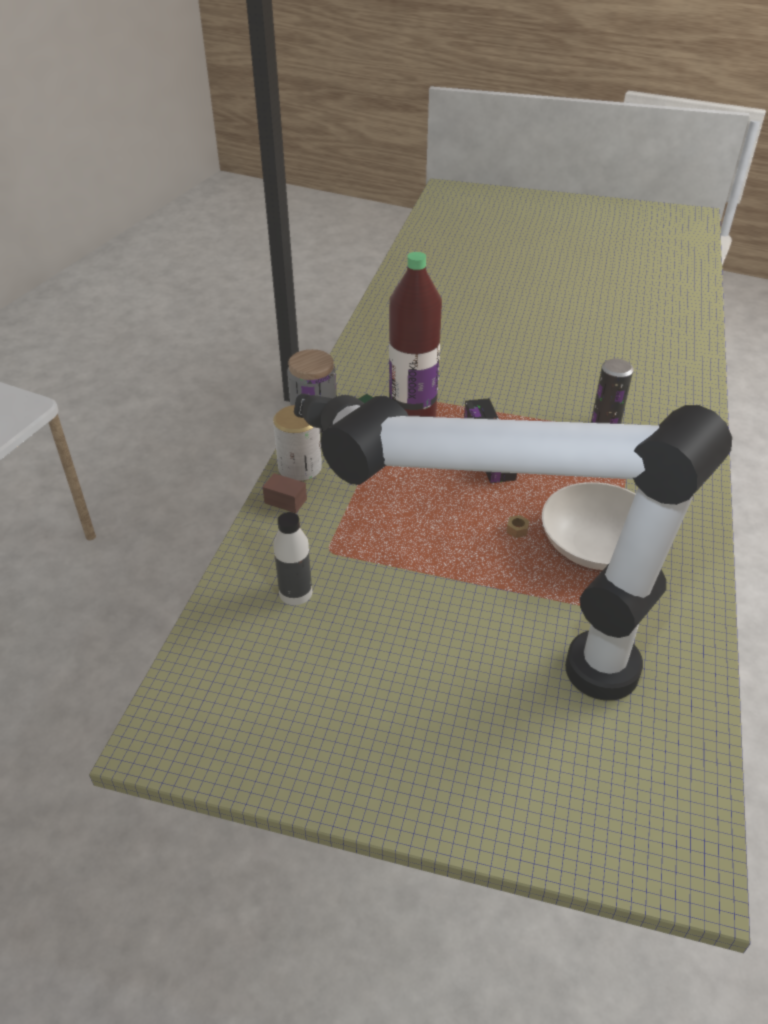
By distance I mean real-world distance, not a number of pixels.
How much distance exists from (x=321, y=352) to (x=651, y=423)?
2.004 ft

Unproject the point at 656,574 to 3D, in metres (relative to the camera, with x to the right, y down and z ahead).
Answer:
(0.316, 0.073, 1.011)

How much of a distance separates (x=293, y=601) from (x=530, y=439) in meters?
0.487

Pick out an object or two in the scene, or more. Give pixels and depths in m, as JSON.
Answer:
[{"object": "can", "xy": [612, 391], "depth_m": 1.487}, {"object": "bowl", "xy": [587, 521], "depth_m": 1.386}]

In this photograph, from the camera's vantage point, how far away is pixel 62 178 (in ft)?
11.521

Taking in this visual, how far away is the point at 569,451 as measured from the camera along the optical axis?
35.87 inches

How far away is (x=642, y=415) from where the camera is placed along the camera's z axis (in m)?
1.603

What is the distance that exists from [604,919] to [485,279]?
1.369m

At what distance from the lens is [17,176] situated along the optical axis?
330.6 centimetres

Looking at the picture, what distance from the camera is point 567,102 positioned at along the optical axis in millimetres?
2194

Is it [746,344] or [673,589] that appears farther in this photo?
[746,344]

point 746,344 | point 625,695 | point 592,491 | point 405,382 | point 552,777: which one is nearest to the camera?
point 552,777

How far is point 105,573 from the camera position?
7.795 ft

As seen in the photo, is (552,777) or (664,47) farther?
(664,47)

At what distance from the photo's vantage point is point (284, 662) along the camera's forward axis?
1.188 meters

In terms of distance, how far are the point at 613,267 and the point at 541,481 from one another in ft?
2.659

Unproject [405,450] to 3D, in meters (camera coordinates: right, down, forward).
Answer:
(0.024, -0.068, 0.966)

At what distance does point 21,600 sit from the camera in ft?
7.559
